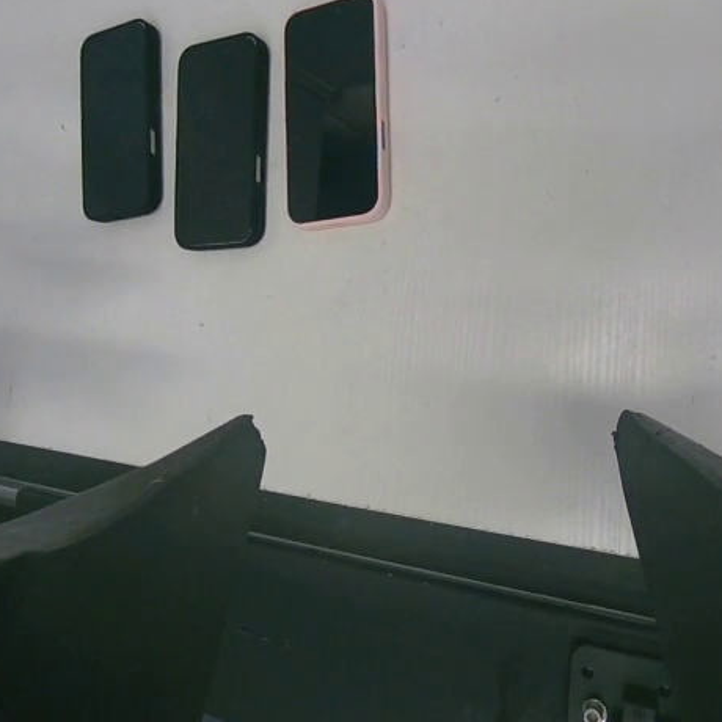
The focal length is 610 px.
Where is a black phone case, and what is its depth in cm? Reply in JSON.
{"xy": [120, 55], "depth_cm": 47.0}
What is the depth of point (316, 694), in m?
0.40
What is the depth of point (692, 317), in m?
0.32
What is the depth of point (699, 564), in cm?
10.1
